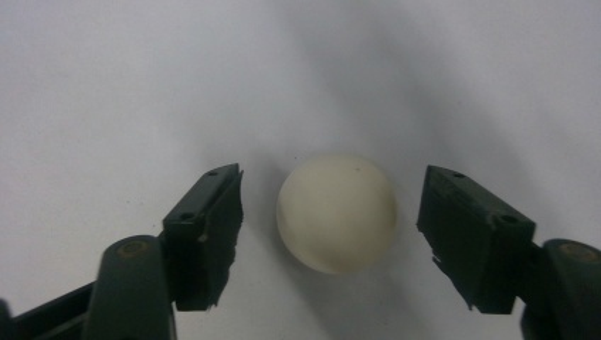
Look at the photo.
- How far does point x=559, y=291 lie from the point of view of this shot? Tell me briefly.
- Depth: 0.055 m.
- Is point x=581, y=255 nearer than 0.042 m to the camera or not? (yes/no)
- No
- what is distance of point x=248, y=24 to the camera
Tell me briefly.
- Estimated at 0.120 m.
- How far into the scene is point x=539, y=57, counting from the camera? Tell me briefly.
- 0.128 m from the camera.
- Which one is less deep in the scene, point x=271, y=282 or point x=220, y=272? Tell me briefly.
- Point x=220, y=272, it seems.
